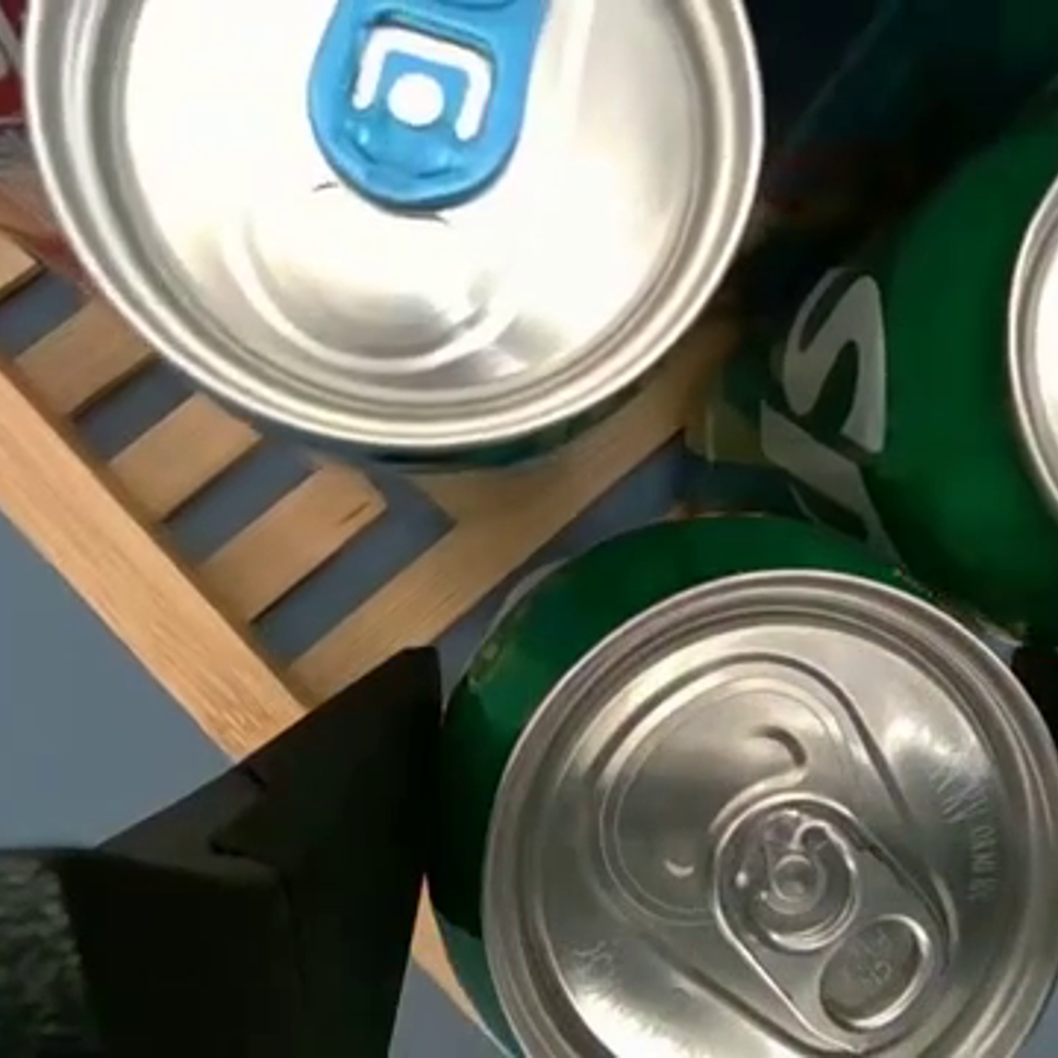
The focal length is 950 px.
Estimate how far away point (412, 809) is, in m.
0.086
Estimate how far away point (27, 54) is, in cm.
6.1
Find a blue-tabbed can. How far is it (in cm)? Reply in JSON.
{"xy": [395, 204], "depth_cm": 6.5}
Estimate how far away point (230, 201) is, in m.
0.065
